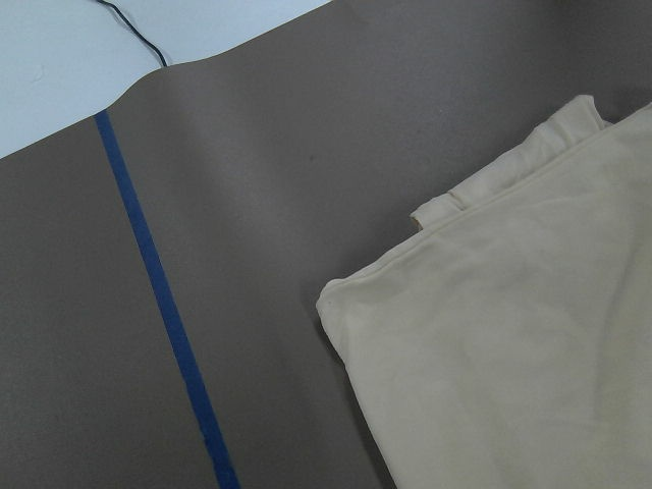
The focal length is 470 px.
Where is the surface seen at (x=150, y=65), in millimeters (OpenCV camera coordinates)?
(-188, -194, 506)

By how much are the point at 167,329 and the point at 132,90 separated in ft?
0.613

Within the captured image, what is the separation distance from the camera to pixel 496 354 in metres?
0.251

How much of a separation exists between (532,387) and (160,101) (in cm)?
30.6

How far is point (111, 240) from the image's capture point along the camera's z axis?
308 mm

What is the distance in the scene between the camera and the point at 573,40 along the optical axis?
318mm

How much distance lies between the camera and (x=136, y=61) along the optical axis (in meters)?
0.509

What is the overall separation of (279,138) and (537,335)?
200 mm

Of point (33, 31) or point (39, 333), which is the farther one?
point (33, 31)

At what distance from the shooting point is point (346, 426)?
248 millimetres

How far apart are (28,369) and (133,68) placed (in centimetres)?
34.6

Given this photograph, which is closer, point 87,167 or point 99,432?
point 99,432

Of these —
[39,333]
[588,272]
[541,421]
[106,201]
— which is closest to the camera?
[541,421]

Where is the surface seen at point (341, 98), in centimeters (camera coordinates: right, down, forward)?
(1.1, -10.2, 32.6)

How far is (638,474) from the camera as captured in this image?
0.223 meters

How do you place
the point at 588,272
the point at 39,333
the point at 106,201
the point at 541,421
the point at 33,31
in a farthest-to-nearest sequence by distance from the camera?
the point at 33,31, the point at 106,201, the point at 39,333, the point at 588,272, the point at 541,421

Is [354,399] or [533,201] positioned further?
[533,201]

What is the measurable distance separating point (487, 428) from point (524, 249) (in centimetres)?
10.1

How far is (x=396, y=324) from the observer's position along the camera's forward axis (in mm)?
264

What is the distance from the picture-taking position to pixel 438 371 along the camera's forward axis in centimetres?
25.2

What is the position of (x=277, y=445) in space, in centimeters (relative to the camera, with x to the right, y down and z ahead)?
(-2.6, 10.5, 24.9)

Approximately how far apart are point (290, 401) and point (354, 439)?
3.9 cm

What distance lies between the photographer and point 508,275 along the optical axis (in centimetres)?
26.5
